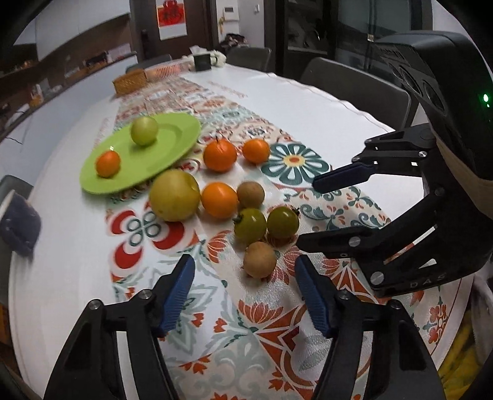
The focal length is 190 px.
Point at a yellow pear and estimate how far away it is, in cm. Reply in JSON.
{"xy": [174, 195], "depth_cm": 15.3}
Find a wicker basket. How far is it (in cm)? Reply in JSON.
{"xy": [129, 82], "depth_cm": 61.4}
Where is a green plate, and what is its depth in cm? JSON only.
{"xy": [172, 154], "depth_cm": 23.6}
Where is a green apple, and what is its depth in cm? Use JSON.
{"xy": [144, 130], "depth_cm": 24.7}
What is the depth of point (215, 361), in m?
0.104
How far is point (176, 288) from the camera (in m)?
0.084
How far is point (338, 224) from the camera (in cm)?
17.4
